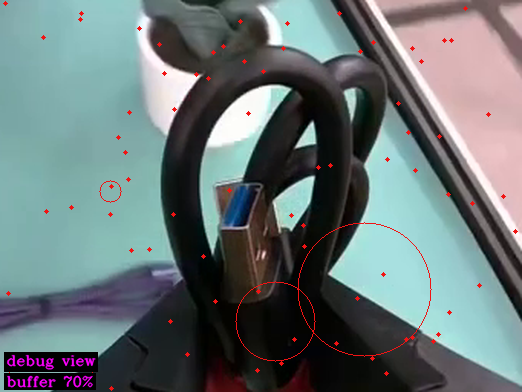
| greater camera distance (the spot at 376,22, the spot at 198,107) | spot at 376,22 |
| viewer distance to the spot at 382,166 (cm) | 37.2 |
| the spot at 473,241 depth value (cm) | 35.1 |
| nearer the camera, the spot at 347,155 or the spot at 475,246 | spot at 347,155 |
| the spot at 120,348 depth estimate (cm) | 6.9 |
